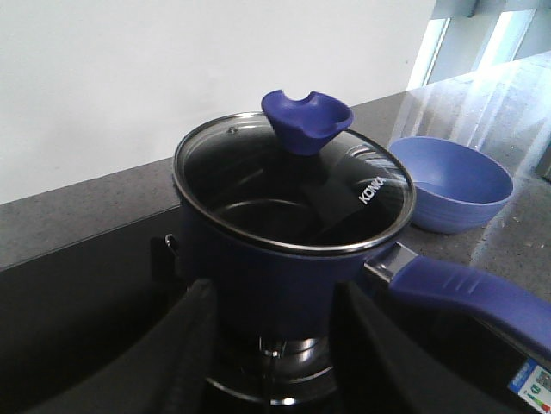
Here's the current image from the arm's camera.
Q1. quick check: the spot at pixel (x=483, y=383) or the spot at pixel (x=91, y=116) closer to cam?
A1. the spot at pixel (x=483, y=383)

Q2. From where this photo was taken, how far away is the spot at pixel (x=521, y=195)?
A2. about 23.4 inches

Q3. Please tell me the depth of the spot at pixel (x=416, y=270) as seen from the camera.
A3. about 9.6 inches

